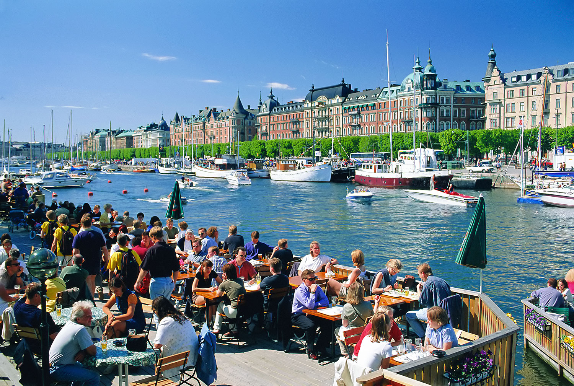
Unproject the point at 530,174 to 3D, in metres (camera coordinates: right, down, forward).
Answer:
(29.61, -2.23, 57.47)

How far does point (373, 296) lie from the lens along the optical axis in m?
7.85

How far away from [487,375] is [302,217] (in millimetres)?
29317

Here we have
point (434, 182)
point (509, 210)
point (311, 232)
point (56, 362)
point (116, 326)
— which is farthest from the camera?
point (434, 182)

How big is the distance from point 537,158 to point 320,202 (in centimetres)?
3350

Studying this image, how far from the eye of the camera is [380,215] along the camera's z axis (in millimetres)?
35312

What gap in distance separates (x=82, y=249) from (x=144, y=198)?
143 ft

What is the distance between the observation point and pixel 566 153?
52.8 meters

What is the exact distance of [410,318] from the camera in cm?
723

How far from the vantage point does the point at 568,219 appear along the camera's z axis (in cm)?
3216

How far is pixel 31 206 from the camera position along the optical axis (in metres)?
20.3

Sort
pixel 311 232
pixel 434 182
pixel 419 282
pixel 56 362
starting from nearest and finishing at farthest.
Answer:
1. pixel 56 362
2. pixel 419 282
3. pixel 311 232
4. pixel 434 182

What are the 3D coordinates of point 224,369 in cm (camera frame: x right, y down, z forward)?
(-86, 245, 657)

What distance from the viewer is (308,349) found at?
279 inches

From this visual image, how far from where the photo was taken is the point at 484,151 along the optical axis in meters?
79.5

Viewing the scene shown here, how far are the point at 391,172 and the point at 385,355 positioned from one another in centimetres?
5850

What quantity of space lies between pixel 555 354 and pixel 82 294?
26.2 ft

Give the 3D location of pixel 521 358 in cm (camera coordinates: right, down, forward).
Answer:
(452, 319, 911)

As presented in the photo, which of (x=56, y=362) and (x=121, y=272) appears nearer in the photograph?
(x=56, y=362)

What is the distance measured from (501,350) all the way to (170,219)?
1040 cm

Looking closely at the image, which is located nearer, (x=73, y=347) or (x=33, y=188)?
(x=73, y=347)

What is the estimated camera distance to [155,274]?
312 inches

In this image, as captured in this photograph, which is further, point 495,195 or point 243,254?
point 495,195
